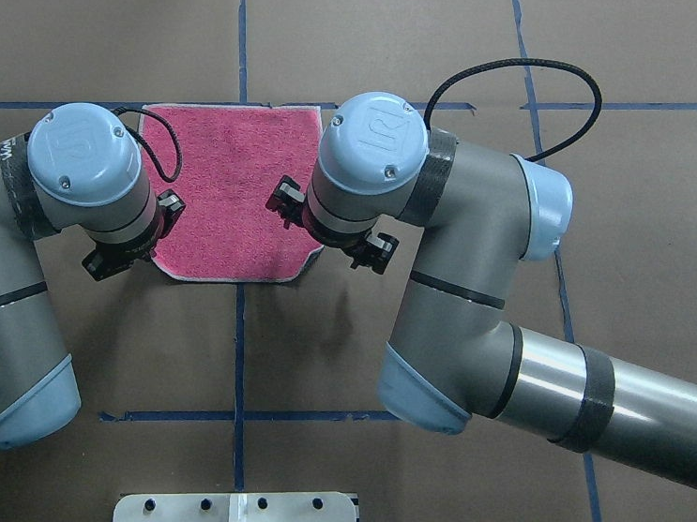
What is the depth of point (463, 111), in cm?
89.7
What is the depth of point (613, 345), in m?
0.79
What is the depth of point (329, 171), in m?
0.51
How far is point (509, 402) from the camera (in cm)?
48.4
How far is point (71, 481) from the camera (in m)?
0.73
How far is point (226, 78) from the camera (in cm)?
91.1
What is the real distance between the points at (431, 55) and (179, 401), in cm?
57.6
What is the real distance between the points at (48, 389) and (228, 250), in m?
0.36
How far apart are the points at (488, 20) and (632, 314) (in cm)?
43.9
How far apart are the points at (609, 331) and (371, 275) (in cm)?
29.2
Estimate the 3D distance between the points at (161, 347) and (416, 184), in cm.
42.0
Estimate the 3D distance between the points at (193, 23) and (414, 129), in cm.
54.0
